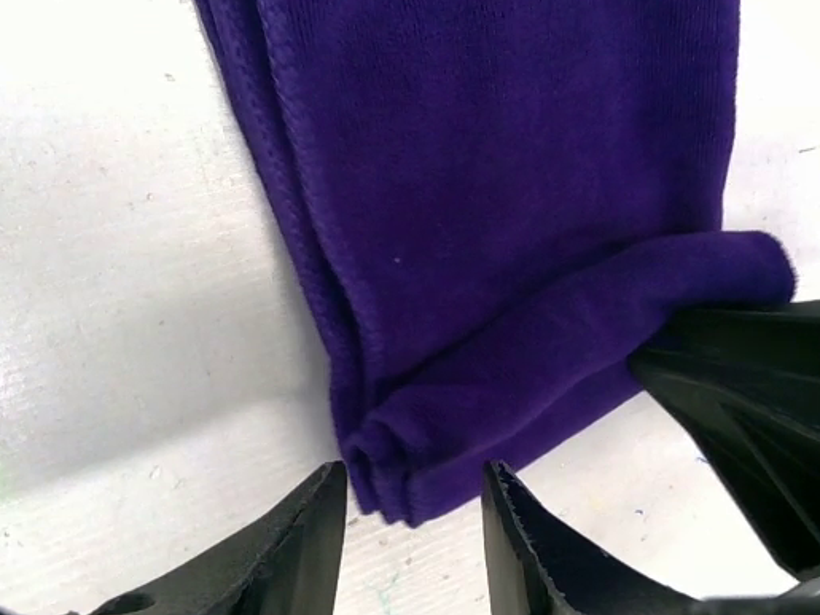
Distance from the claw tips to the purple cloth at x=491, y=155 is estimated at four inches.
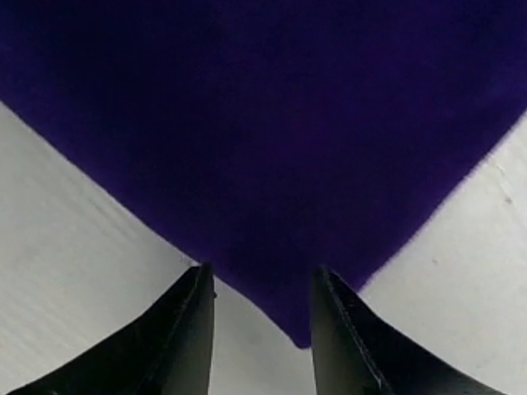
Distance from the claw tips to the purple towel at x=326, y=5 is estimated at three inches.
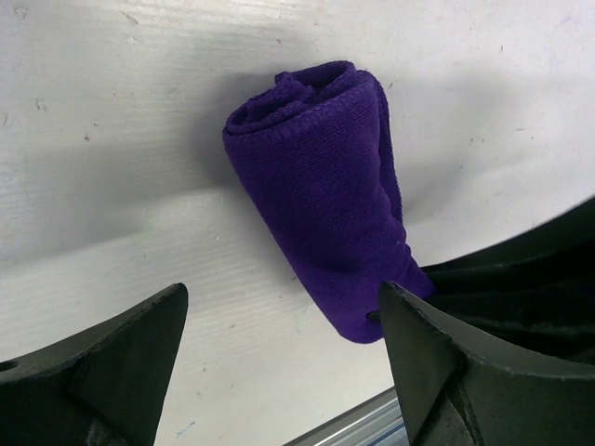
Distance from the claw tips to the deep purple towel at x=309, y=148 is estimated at two inches.
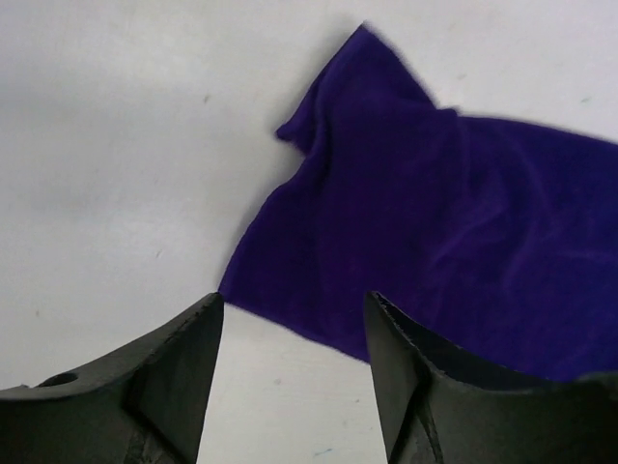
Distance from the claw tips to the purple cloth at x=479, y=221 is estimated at six inches.
